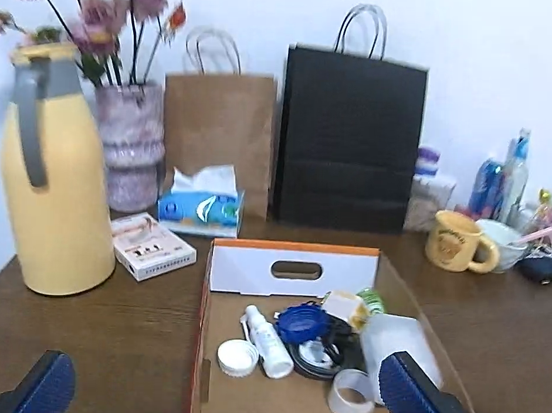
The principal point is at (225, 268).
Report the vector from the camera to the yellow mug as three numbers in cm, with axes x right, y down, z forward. (38.5, -1.5, 52.1)
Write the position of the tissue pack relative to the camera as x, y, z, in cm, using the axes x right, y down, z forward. (-4.5, -5.7, 57.9)
